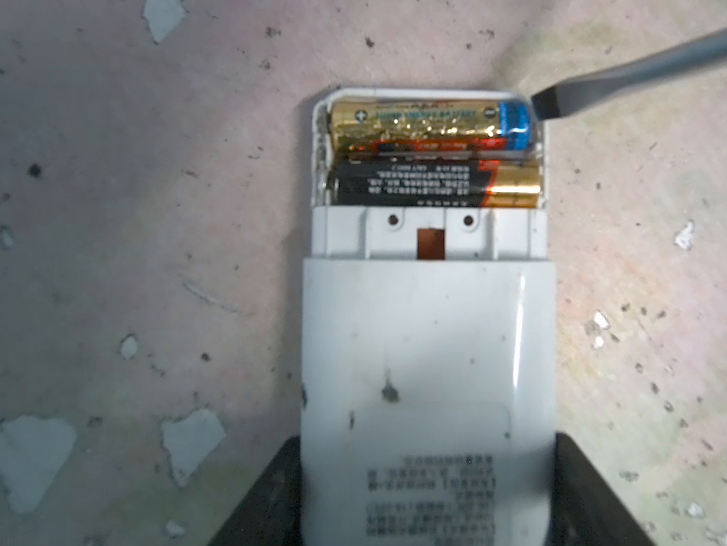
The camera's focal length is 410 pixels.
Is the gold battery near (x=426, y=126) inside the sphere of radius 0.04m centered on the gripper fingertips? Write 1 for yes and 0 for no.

0

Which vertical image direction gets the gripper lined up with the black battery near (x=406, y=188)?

up

